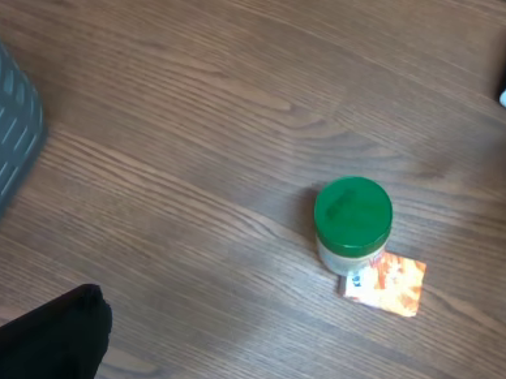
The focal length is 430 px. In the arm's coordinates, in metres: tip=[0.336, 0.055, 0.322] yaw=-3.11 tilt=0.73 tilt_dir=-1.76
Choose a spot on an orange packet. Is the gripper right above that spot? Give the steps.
Orange packet: at (382, 287)
Spot straight below the gripper: (244, 278)
Error right in the picture ≈ 0.129 m
Error up in the picture ≈ -0.006 m
Picture right, in the arm's axes = (cos(yaw), sin(yaw)) = (cos(-3.11), sin(-3.11)) = (-1.000, -0.032)
Picture up, in the arm's axes = (-sin(yaw), cos(yaw)) = (0.032, -1.000)
Move = error right × picture right + error up × picture up = 0.129 × (-1.000, -0.032) + (-0.006) × (0.032, -1.000) = (-0.129, 0.002) m
New position = tip + move = (0.336, 0.055) + (-0.129, 0.002) = (0.207, 0.057) m
Distance to move = √((-0.129)² + 0.002²) = 0.129 m
Lined up (within 0.02 m)? 0.129 ≥ 0.02, so no
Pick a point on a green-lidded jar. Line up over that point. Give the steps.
Green-lidded jar: at (354, 205)
Spot straight below the gripper: (244, 278)
Error right in the picture ≈ 0.084 m
Error up in the picture ≈ 0.062 m
Picture right, in the arm's axes = (cos(yaw), sin(yaw)) = (cos(-3.11), sin(-3.11)) = (-1.000, -0.032)
Picture up, in the arm's axes = (-sin(yaw), cos(yaw)) = (0.032, -1.000)
Move = error right × picture right + error up × picture up = 0.084 × (-1.000, -0.032) + 0.062 × (0.032, -1.000) = (-0.082, -0.065) m
New position = tip + move = (0.336, 0.055) + (-0.082, -0.065) = (0.254, -0.010) m
Distance to move = √((-0.082)² + (-0.065)²) = 0.105 m
Already lined up (within 0.02 m)? 0.105 ≥ 0.02, so no
